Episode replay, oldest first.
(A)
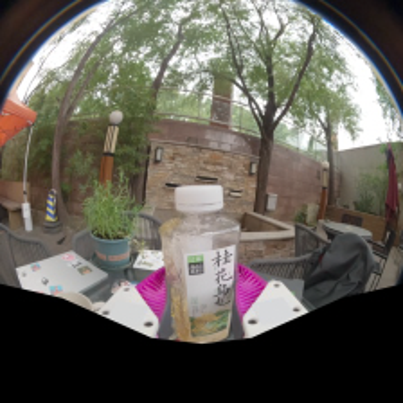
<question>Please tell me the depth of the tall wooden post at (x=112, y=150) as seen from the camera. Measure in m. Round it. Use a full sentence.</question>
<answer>The distance from the camera to the tall wooden post at (x=112, y=150) is 2.0 meters.</answer>
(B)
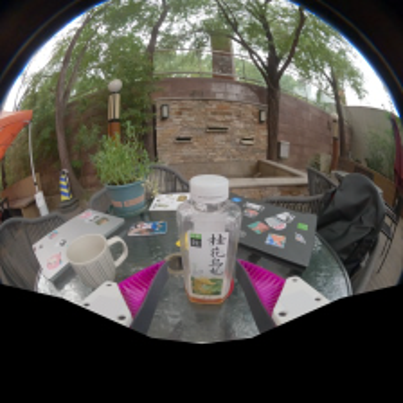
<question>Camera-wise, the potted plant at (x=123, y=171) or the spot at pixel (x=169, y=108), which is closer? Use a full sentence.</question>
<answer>Of the potted plant at (x=123, y=171) and the spot at pixel (x=169, y=108), the camera is closer to the potted plant at (x=123, y=171).</answer>
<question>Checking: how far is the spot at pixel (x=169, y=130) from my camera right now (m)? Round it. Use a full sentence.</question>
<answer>In camera coordinates, the spot at pixel (x=169, y=130) has a depth of 3.0 meters.</answer>
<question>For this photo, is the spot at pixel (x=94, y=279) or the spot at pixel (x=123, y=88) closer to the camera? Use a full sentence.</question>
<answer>In this photo, of the spot at pixel (x=94, y=279) and the spot at pixel (x=123, y=88), the one closer to the camera is the spot at pixel (x=94, y=279).</answer>
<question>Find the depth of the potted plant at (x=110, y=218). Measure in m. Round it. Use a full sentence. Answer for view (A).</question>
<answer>Seen from the camera, the potted plant at (x=110, y=218) lies at a depth of 0.4 meters.</answer>
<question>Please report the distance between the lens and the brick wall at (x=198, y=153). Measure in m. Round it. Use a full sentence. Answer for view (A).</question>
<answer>The distance between the lens and the brick wall at (x=198, y=153) is 3.3 meters.</answer>
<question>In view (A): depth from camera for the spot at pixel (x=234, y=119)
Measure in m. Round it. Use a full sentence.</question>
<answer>From where the picture was taken, the spot at pixel (x=234, y=119) is about 3.5 meters away.</answer>
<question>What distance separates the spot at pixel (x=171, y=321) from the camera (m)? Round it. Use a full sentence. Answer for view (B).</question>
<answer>In camera coordinates, the spot at pixel (x=171, y=321) has a depth of 0.2 meters.</answer>
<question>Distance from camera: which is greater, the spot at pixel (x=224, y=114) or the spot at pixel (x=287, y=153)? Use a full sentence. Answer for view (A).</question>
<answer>Between the spot at pixel (x=224, y=114) and the spot at pixel (x=287, y=153), the object deeper in the scene is the spot at pixel (x=287, y=153).</answer>
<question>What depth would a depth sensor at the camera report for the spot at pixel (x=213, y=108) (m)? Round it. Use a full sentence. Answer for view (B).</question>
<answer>The camera sees the spot at pixel (x=213, y=108) at a depth of 2.9 meters.</answer>
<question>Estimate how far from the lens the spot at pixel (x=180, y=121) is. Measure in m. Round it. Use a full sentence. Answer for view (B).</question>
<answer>Looking through the camera, the spot at pixel (x=180, y=121) is about 2.9 meters away.</answer>
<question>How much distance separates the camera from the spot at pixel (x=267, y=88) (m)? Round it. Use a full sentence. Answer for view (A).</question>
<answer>Seen from the camera, the spot at pixel (x=267, y=88) lies at a depth of 3.0 meters.</answer>
